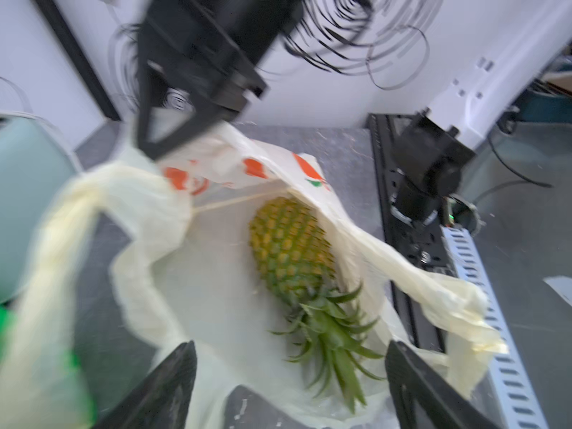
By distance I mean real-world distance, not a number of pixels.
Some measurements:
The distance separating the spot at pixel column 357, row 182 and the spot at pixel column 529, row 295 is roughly 28.8 centimetres.
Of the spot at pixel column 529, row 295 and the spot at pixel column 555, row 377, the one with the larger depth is the spot at pixel column 529, row 295.
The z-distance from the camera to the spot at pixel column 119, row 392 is 27.6 centimetres.
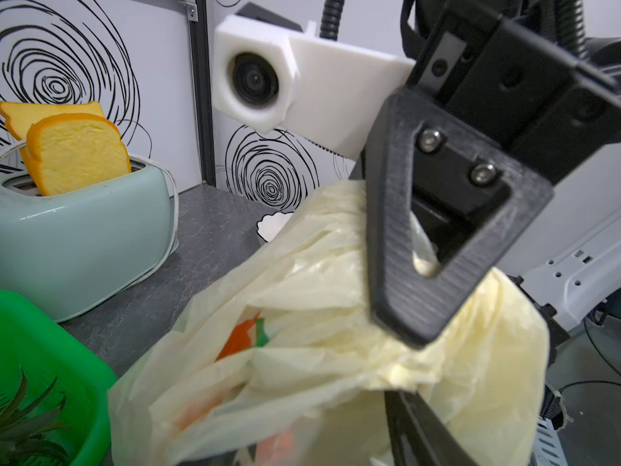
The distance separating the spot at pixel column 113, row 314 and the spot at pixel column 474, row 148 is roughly 48.8 centimetres.
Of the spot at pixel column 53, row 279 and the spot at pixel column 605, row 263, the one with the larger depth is the spot at pixel column 53, row 279.
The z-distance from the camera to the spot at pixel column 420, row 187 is 9.6 centimetres.
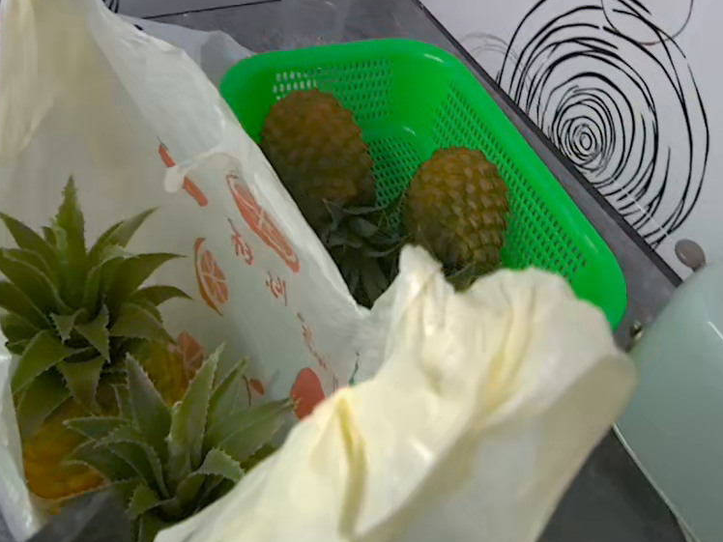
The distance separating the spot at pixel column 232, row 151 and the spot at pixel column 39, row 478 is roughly 18.6 centimetres.
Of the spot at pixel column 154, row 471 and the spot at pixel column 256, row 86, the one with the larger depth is the spot at pixel column 256, row 86.
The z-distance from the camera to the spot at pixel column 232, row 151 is 30.0 centimetres.
